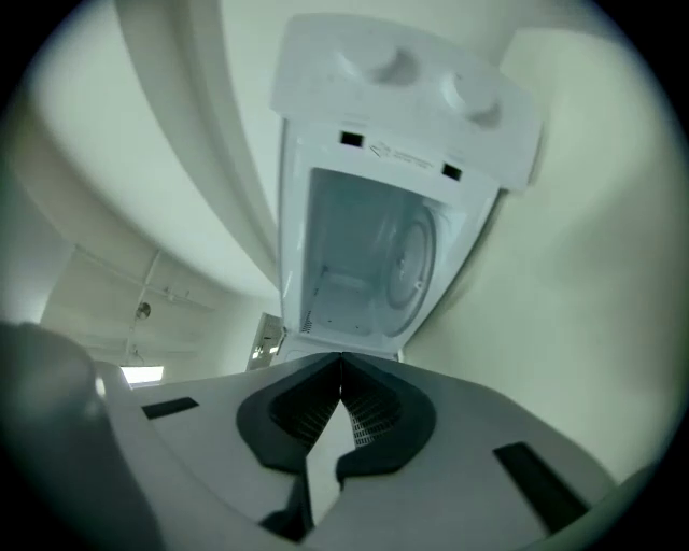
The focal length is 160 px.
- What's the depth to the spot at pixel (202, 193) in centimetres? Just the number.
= 44.4
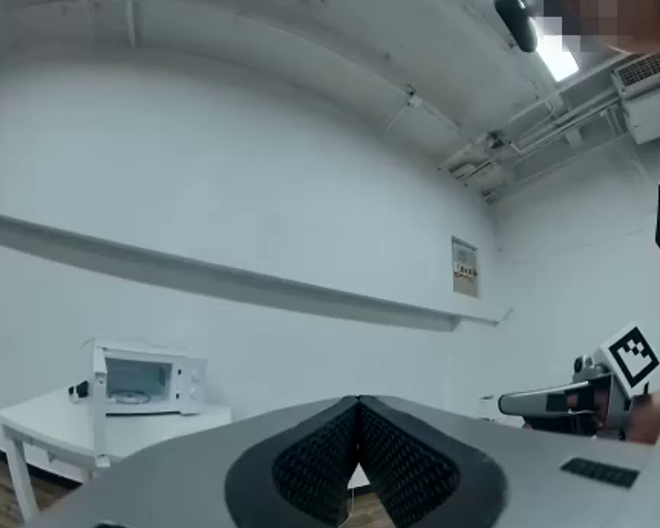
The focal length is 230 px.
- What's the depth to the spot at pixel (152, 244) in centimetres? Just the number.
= 105.5
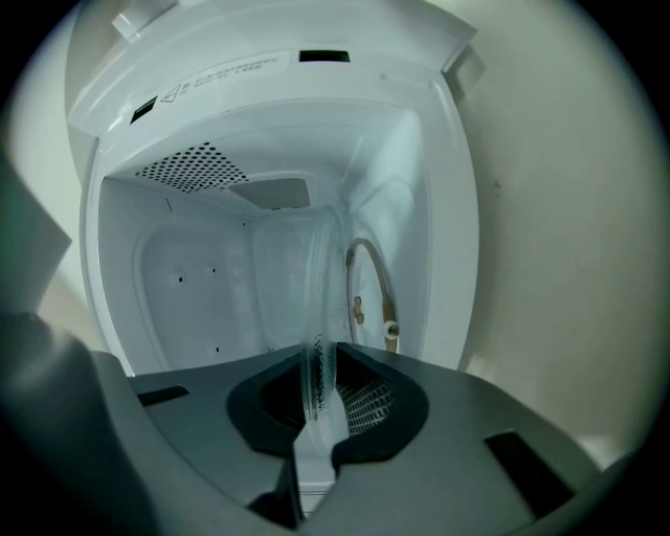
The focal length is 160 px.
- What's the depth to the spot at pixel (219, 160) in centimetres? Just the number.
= 7.3
